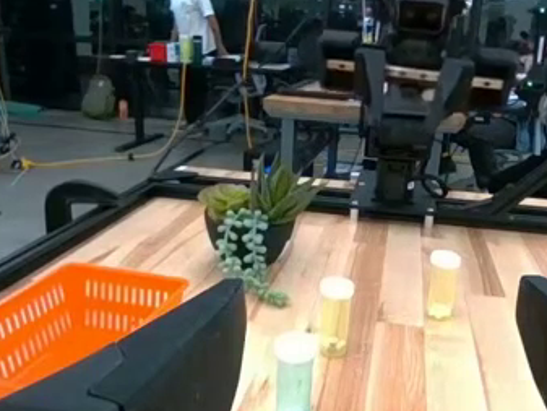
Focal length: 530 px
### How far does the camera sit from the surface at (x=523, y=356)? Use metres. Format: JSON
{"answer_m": 0.43}

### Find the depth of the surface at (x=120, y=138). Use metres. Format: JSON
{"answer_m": 4.36}

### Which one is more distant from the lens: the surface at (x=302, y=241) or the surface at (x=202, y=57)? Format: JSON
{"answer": "surface at (x=202, y=57)"}

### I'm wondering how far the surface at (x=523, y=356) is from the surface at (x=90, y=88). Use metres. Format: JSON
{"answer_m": 4.43}

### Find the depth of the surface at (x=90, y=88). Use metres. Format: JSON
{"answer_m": 4.40}

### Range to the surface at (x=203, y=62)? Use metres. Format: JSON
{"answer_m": 3.82}

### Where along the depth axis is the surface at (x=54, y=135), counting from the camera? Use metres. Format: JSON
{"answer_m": 4.41}

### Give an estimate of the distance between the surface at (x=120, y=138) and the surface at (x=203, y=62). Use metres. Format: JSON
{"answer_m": 1.02}

